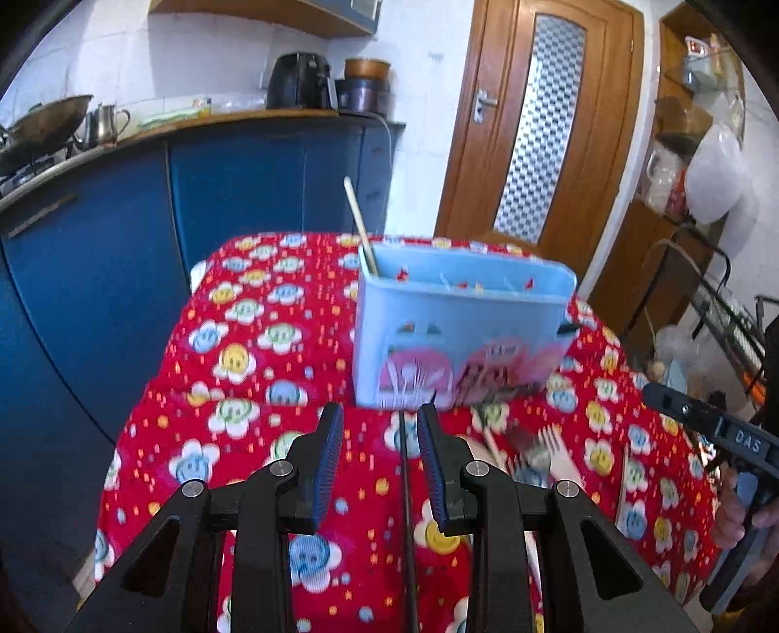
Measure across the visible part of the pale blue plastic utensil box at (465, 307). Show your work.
Real size ~ 12.4 cm
Opposite edges: (461, 403), (469, 249)
Apparent size = sqrt((469 - 461)**2 + (403 - 249)**2) = 154 px
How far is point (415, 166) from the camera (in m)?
1.406
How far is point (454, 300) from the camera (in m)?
0.174
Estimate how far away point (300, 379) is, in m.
0.260
